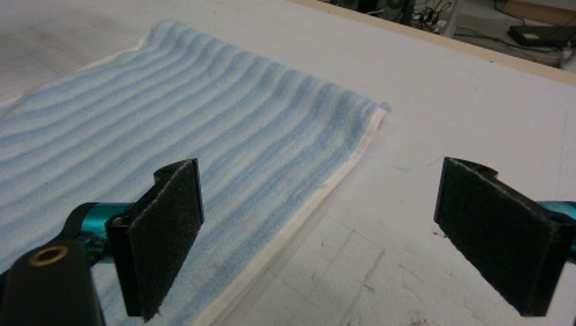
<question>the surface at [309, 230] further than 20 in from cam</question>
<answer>no</answer>
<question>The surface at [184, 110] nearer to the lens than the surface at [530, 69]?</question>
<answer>yes</answer>
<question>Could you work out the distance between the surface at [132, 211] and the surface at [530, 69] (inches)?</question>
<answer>~15.1 in</answer>
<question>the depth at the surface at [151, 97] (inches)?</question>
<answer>~10.0 in</answer>
